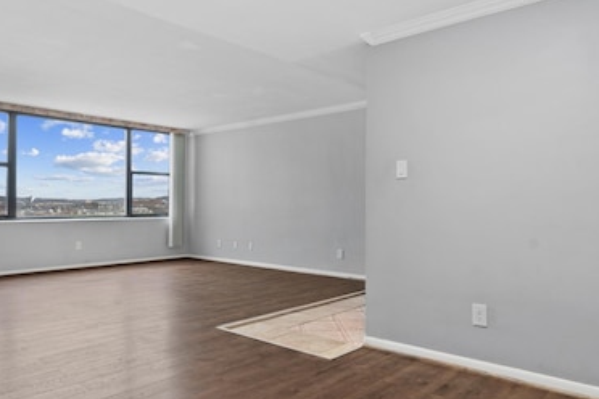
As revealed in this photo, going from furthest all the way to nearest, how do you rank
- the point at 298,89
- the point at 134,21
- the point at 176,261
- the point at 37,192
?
the point at 176,261, the point at 37,192, the point at 298,89, the point at 134,21

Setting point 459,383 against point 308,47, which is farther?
point 308,47

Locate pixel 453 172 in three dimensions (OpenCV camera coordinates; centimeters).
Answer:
(102, -18, 306)

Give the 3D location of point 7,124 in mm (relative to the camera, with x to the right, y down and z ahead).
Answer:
(-4197, -1074, 6448)

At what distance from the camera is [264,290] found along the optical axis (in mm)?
5589

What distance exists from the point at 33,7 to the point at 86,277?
4301 millimetres

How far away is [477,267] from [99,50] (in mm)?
3609

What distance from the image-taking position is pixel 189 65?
4.53 meters

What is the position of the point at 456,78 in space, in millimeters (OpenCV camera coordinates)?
(1042, -810, 3050)

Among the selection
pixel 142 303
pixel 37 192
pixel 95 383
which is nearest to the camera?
pixel 95 383

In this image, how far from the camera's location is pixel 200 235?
8714 millimetres

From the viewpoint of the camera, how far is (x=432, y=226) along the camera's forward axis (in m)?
3.15

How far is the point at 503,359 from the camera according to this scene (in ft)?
9.36

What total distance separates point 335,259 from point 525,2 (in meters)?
4.56

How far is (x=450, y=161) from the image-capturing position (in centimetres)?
307

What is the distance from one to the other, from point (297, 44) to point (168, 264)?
5.28 m

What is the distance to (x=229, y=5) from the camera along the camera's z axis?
2.99 meters

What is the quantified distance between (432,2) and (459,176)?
113cm

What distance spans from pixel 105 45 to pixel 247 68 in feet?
4.53

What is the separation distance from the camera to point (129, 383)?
265 cm

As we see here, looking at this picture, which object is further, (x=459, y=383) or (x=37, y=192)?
(x=37, y=192)

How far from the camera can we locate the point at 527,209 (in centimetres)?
278

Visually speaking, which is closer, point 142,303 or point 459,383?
point 459,383
